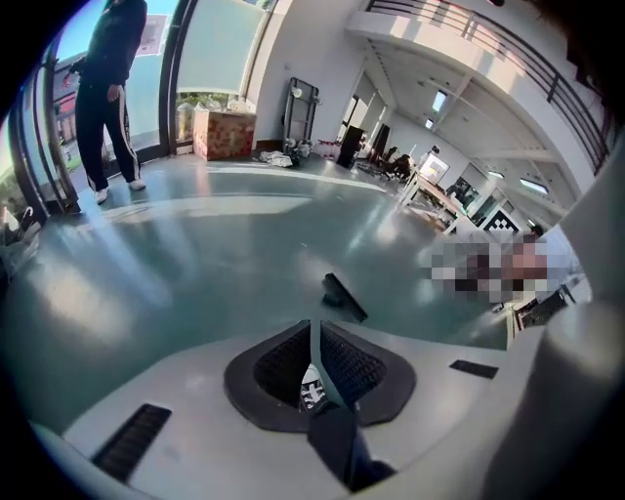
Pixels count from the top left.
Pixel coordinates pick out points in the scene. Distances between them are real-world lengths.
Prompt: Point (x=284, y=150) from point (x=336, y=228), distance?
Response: 173.2 cm

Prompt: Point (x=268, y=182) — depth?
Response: 121.3 cm

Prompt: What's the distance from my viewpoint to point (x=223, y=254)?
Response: 62.2 cm

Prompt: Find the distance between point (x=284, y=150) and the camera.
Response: 195.3 cm

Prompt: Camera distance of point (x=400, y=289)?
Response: 81.8 cm

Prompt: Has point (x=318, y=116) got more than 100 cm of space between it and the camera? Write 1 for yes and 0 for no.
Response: 1

